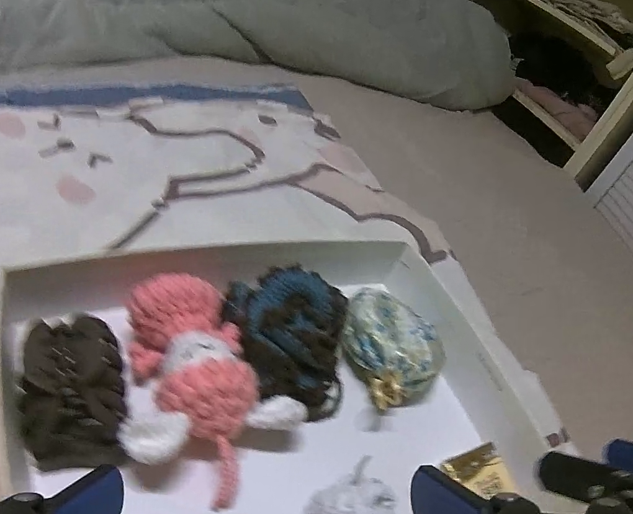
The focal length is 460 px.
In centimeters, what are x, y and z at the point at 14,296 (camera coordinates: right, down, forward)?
(-18.2, 1.5, 24.0)

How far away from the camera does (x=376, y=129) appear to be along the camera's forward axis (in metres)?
0.727

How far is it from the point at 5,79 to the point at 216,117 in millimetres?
307

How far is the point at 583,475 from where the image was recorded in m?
0.160

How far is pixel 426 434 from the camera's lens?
1.020ft

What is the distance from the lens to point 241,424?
0.759 feet

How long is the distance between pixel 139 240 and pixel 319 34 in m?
0.616

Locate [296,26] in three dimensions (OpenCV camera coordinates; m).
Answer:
(-0.025, -0.422, 0.767)

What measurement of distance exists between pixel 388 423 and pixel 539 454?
11.5 centimetres

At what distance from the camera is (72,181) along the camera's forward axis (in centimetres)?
37.6

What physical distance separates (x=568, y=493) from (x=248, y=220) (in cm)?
33.2

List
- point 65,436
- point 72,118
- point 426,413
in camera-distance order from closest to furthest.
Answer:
point 65,436
point 426,413
point 72,118

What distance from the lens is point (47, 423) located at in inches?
7.42

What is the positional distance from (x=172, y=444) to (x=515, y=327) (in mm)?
423

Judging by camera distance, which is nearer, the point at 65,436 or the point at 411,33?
the point at 65,436

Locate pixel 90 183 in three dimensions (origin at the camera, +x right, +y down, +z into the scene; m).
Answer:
(-0.200, -0.075, 0.383)

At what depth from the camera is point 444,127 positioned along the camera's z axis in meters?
0.888

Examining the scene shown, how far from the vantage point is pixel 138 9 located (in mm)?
615

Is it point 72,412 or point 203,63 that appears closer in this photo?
point 72,412

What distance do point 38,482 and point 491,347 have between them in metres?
0.374

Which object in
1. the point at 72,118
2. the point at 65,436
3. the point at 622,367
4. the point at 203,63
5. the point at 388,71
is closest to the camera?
the point at 65,436

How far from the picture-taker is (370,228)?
459 mm
